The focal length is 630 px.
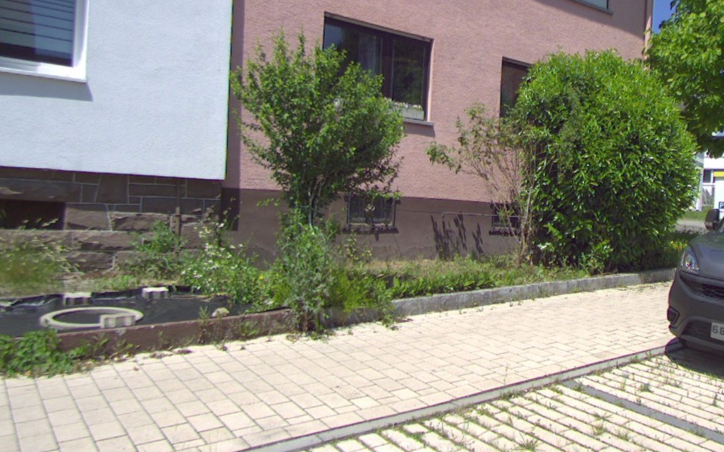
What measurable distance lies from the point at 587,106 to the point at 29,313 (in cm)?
716

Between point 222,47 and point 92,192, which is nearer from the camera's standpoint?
point 92,192

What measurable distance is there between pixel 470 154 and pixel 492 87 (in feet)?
6.36

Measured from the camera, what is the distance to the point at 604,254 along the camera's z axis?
8.68 meters

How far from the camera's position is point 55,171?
7.50 metres

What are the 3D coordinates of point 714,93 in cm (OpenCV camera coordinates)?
(701, -254, 1161)

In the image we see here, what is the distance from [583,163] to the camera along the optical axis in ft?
27.8

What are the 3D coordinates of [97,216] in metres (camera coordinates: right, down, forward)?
(-3.01, -0.12, 7.74)

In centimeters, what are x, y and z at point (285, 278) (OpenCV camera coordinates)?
(-67, 46, 583)

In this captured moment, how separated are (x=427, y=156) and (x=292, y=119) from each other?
4.11m

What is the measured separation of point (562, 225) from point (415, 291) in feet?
11.4

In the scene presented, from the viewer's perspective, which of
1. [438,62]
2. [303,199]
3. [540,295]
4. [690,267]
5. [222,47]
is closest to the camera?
[690,267]

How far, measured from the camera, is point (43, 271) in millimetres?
6903

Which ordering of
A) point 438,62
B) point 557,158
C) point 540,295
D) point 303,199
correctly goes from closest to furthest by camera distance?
point 303,199 < point 540,295 < point 557,158 < point 438,62

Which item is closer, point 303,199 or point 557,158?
point 303,199

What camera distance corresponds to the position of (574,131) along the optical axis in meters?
8.33

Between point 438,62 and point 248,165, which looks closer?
point 248,165

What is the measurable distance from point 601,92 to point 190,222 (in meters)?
5.91

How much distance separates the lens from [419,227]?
10.1m

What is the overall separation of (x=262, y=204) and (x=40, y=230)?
2549 mm

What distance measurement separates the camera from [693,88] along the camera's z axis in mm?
11882

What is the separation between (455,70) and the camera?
1027cm

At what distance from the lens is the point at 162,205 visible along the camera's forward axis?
26.5ft
